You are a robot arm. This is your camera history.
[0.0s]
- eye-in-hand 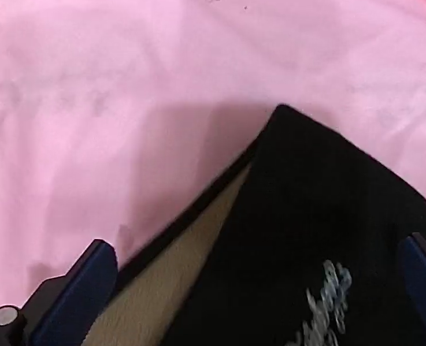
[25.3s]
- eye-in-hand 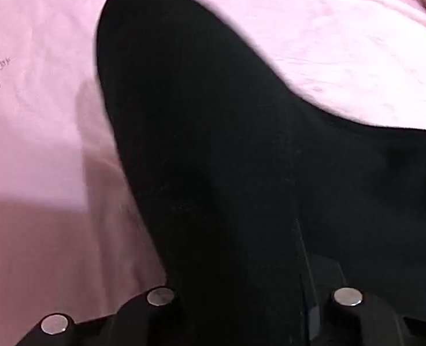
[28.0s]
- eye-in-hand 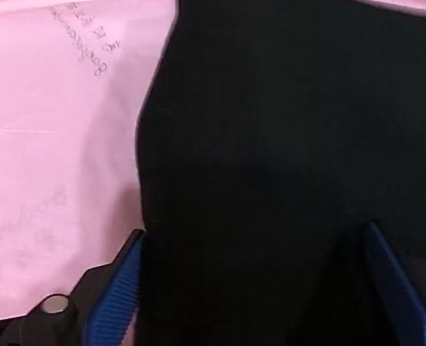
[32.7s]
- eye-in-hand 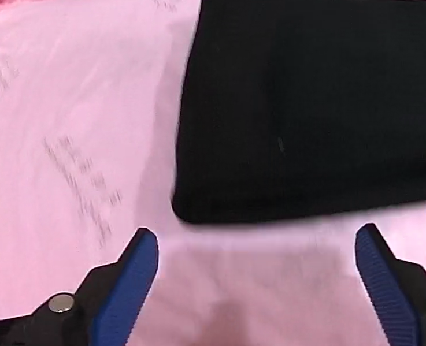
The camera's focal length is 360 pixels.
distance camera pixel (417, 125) About 6.2 inches.
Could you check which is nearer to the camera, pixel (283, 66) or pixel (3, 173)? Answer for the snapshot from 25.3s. Pixel (3, 173).
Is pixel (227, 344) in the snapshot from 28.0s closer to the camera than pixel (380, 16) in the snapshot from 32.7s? Yes.
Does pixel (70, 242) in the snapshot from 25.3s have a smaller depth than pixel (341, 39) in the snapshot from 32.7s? Yes.
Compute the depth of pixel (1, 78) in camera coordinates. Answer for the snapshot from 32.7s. About 13.2 inches.
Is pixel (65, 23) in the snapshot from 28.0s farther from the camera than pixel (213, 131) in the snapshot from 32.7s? Yes.
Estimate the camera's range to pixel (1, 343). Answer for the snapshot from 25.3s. About 5.7 inches.
